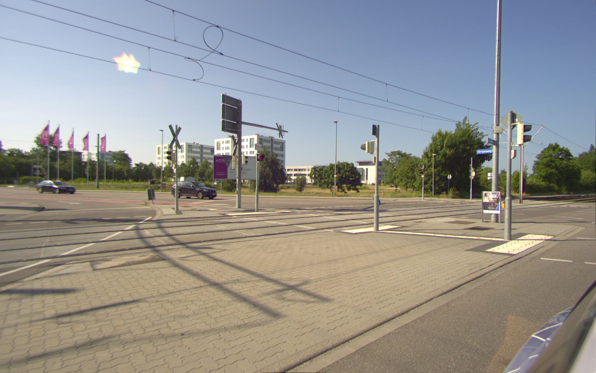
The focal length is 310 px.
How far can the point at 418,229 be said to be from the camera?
1040cm

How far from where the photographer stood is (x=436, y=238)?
8559 mm

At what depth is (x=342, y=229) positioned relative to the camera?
1063 cm

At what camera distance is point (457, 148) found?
134 feet

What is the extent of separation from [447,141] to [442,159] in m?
2.36

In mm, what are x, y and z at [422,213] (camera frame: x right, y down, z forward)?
(7199, 1624, 17204)

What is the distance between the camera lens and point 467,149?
4070 cm

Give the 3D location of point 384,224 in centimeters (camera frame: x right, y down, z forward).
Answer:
(350, 156, 1193)

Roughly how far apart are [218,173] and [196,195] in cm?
2503

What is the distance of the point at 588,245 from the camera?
7607 mm

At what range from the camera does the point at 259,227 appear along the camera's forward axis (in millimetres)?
10965

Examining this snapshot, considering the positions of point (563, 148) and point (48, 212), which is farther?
point (563, 148)

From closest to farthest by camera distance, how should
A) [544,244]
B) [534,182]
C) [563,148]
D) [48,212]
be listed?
[544,244] < [48,212] < [534,182] < [563,148]

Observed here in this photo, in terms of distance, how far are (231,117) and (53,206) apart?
12.4m

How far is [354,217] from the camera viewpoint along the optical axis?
48.7ft

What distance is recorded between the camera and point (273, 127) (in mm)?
23635

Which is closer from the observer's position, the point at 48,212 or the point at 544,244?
the point at 544,244

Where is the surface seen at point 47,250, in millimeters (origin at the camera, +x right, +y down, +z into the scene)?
(-5594, 1467, 6988)

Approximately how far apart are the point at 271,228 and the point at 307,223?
1.88 meters

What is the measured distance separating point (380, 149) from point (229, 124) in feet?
35.5

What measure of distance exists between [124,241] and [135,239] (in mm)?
317

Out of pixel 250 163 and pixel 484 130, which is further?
pixel 250 163

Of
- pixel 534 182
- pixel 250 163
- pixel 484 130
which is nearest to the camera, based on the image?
pixel 484 130
